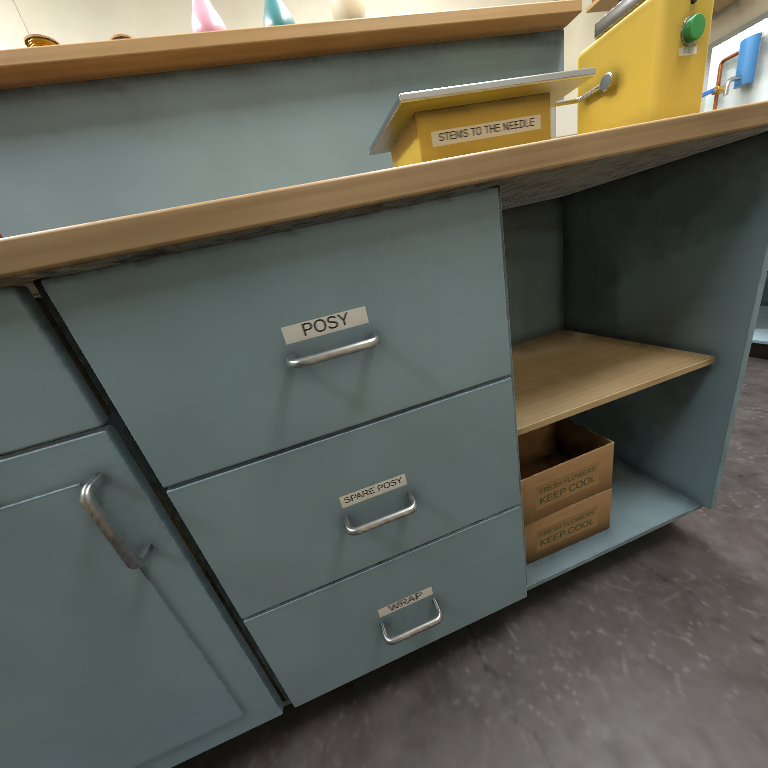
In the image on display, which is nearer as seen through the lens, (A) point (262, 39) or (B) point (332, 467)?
(B) point (332, 467)

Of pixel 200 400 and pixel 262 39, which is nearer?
pixel 200 400

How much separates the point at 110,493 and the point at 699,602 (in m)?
1.074

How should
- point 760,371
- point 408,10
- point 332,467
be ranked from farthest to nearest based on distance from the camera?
point 408,10, point 760,371, point 332,467

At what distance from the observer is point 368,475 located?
0.441 meters

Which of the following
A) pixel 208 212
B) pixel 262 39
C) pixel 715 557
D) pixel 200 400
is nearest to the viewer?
pixel 208 212

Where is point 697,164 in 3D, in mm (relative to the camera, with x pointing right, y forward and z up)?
(572, 565, 401)

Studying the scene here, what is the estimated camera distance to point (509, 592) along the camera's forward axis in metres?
0.611

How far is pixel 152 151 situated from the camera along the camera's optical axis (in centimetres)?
60.1

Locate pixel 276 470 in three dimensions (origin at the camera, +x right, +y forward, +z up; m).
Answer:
(-0.139, 0.401, -0.112)

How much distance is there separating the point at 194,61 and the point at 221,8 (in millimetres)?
2231

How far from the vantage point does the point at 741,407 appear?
1.175 metres

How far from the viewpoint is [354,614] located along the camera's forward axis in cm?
51.6

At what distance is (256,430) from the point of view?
0.378 metres

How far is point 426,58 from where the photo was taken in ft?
2.210

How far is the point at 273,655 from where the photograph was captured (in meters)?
0.496

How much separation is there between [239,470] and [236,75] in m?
0.745

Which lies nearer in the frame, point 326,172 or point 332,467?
point 332,467

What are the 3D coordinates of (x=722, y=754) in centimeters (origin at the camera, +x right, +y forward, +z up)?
(51.6, 47.2, -56.5)

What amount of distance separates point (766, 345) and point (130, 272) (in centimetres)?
229.4

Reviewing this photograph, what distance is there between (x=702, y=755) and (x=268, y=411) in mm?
833

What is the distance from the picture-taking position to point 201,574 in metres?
0.430

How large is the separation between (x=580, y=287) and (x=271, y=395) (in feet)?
2.953
